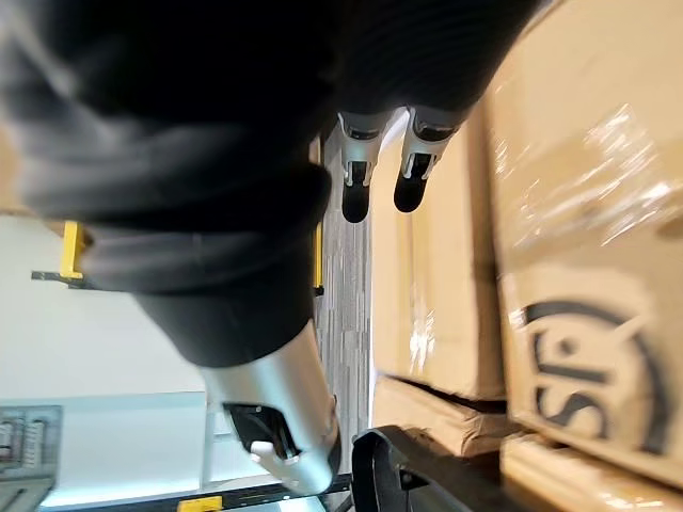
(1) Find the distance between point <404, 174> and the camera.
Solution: It's roughly 15.8cm from the lens.
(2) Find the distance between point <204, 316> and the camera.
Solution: It's roughly 7.1cm from the lens.
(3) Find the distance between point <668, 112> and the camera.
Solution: It's roughly 13.0cm from the lens.
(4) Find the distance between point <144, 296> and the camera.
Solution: It's roughly 6.6cm from the lens.
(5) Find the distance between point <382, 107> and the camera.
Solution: It's roughly 8.5cm from the lens.
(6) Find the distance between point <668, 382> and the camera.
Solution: It's roughly 12.7cm from the lens.
